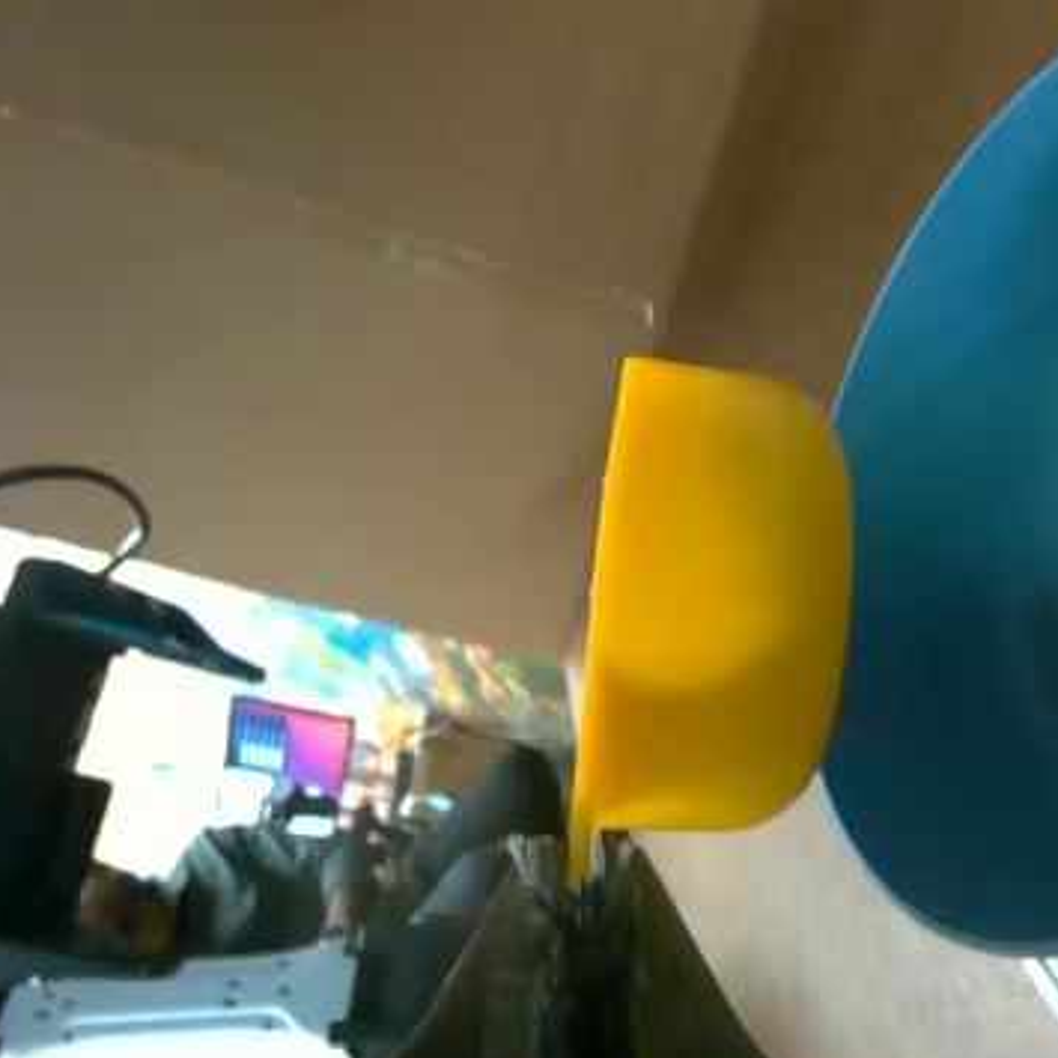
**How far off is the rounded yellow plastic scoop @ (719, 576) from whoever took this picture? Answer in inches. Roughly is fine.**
around 4 inches

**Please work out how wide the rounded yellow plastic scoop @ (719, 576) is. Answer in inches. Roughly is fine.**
around 1 inch

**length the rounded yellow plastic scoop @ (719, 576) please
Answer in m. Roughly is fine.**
around 0.05 metres

